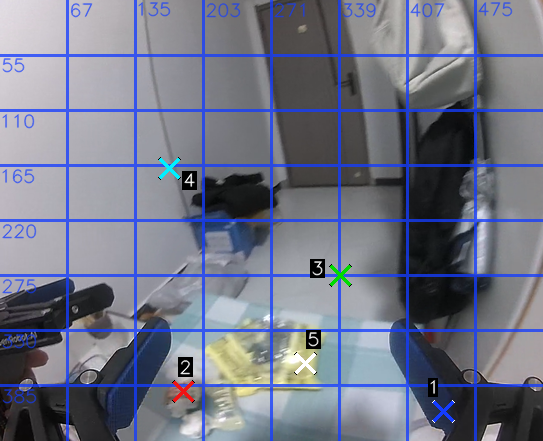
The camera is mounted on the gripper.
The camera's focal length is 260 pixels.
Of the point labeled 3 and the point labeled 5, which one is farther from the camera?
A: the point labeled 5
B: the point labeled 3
B
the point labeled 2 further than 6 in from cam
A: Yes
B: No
A
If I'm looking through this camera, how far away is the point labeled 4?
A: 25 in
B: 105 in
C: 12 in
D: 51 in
D
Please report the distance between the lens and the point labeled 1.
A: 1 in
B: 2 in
B
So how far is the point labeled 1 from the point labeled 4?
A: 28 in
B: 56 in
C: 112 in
B
